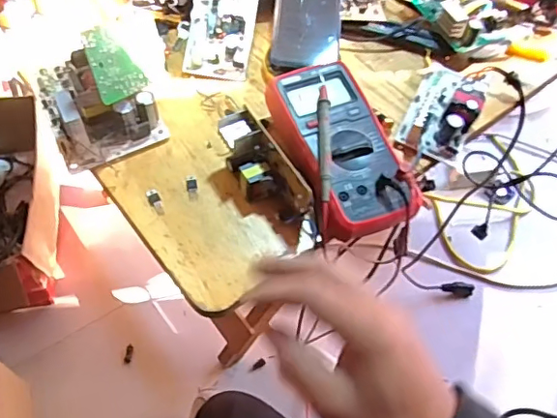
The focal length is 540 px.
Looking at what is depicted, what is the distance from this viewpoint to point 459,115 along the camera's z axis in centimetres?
55.0

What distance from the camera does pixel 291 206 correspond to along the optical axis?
50.9 cm

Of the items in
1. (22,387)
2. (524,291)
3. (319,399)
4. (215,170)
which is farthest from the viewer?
(524,291)

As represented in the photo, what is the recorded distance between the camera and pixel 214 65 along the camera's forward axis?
0.610 meters

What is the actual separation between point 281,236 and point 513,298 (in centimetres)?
75.4

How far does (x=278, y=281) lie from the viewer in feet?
1.124

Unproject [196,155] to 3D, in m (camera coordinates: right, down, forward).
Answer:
(-0.085, -0.056, 0.556)

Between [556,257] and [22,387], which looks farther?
[556,257]

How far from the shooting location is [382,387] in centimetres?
30.1

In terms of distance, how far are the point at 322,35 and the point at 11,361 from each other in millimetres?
815

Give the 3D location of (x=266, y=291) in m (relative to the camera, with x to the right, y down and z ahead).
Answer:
(-0.008, 0.051, 0.340)

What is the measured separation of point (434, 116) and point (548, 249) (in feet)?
2.226

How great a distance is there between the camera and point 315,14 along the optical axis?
62.5cm

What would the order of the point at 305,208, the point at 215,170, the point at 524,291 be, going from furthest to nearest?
the point at 524,291 > the point at 215,170 > the point at 305,208

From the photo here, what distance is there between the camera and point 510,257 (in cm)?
113.5

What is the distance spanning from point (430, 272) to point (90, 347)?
657 millimetres

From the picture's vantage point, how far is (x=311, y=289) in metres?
0.332

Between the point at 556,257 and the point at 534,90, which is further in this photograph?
the point at 556,257

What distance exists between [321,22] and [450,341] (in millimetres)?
691

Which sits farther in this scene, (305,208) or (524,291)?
(524,291)

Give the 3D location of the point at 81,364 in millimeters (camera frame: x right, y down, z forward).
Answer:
(-354, 278, 962)

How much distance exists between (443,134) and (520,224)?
0.686m

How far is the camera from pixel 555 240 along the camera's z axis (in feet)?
3.696
